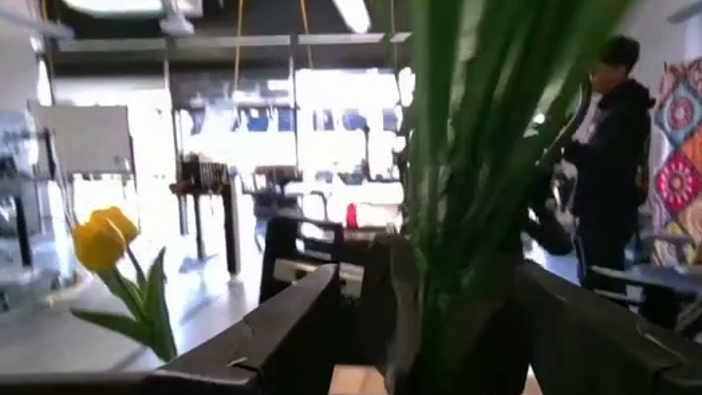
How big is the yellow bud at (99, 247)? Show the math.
Physical size ≈ 4.2 cm
Opposite edges: (89, 221), (108, 268)
Size in pixels = √((108 - 89)² + (268 - 221)²) = 51 px
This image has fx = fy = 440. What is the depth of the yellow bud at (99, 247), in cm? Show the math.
Distance from the camera = focal length · physical size / size in pixels = 440 · 4.2 / 51 = 36.2 cm
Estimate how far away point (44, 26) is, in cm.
420.5
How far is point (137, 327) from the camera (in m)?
0.38
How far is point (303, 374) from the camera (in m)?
0.08
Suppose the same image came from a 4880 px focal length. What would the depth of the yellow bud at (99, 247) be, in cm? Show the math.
Distance from the camera = focal length · physical size / size in pixels = 4880 · 4.2 / 51 = 401.9 cm
